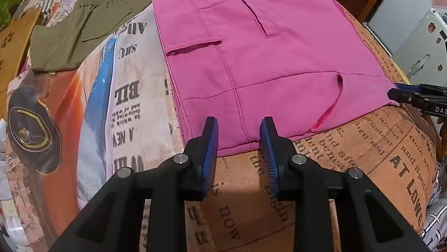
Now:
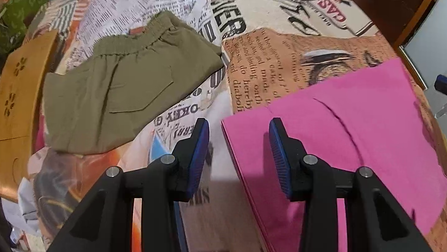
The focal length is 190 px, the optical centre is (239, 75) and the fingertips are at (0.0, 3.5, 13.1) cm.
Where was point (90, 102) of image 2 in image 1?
[67, 37]
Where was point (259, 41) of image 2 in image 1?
out of view
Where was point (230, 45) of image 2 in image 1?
out of view
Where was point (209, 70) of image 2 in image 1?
out of view
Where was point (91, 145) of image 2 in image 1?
[63, 63]
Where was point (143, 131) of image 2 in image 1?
[103, 41]
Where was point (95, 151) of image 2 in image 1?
[65, 67]
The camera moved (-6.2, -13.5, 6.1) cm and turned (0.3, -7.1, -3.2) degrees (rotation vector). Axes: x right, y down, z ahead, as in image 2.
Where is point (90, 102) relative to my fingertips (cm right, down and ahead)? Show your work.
Match in image 1: (67, 37)
Lens distortion: too large to triangulate
Estimated depth ≈ 22.8 cm
Right of the camera ≈ -23.3 cm
Down from the camera ≈ 4.2 cm
Offset = (right, down, depth) - fingertips = (-23.3, 4.2, 22.8) - (0.0, 3.5, 13.1) = (-23.3, 0.7, 9.7) cm
Would closing now pinch that exact spot? no
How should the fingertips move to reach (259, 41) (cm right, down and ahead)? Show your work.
Match in image 1: out of view, so can't triangulate
Estimated depth ≈ 25.4 cm
Right of the camera = (x - centre x) · depth / focal length = (259 - 239) · 25.4 / 190 = 2.7 cm
Down from the camera = (y - centre y) · depth / focal length = (41 - 75) · 25.4 / 190 = -4.5 cm
Offset = (right, down, depth) - fingertips = (2.7, -4.5, 25.4) - (0.0, 3.5, 13.1) = (2.7, -8.0, 12.3) cm
Would closing now pinch that exact spot? no
